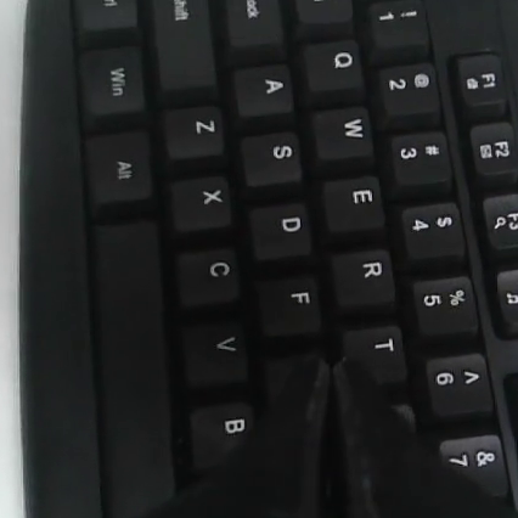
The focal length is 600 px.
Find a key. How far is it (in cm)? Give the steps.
Position in the image: (184, 54)
Edges: (154, 54), (212, 48)
Size in the image = √((212 − 154)² + (54 − 48)²) = 58 px
Physical size ≈ 1.5 cm
Distance from the camera = focal length × physical size ÷ size in the image = 600 × 1.5 ÷ 58 = 15.5 cm
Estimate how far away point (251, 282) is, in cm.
14.6
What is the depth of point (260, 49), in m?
0.16
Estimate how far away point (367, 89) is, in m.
0.15
